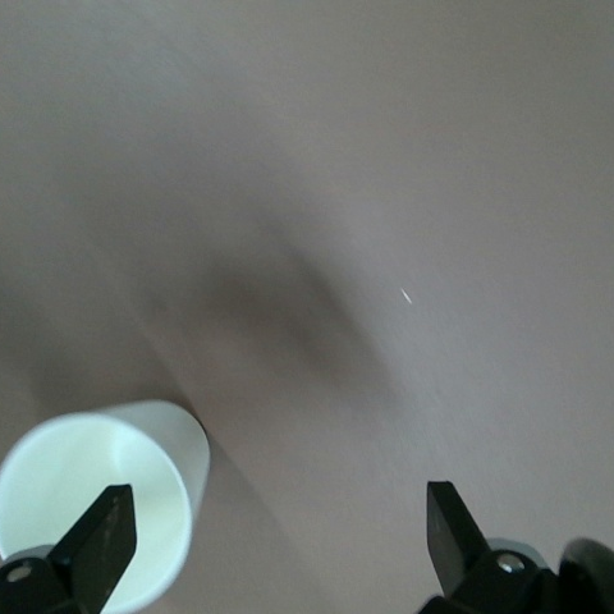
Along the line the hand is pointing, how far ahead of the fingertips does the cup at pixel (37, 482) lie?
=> 3.6 centimeters.
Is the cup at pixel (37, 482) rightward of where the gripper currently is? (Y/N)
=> N.
